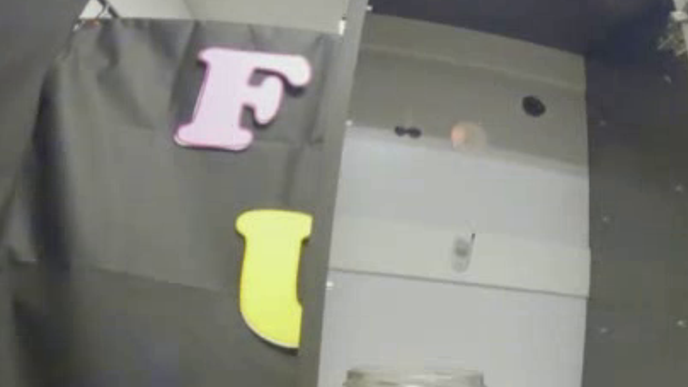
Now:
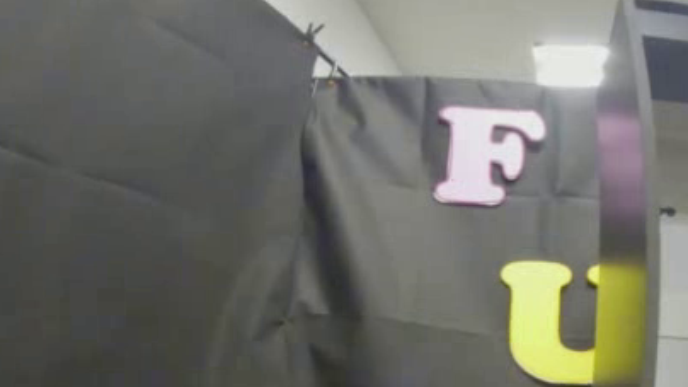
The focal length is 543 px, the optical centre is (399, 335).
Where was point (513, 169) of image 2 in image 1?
[266, 113]
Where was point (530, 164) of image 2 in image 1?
[286, 109]
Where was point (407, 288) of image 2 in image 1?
[125, 237]
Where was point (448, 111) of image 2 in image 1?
[208, 53]
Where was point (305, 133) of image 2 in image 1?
[51, 71]
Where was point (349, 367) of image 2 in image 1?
[54, 325]
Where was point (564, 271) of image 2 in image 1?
[306, 222]
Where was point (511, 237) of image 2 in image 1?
[253, 185]
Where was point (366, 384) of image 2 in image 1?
[71, 345]
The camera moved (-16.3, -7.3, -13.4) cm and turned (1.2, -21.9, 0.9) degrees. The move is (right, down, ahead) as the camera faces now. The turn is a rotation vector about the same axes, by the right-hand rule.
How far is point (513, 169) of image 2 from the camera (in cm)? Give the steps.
Match in image 1: (266, 113)
Lens distortion: too large to triangulate
Depth by eye ≈ 132.6 cm
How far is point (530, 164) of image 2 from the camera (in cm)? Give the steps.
Match in image 1: (286, 109)
Lens distortion: too large to triangulate
Depth by eye ≈ 132.6 cm
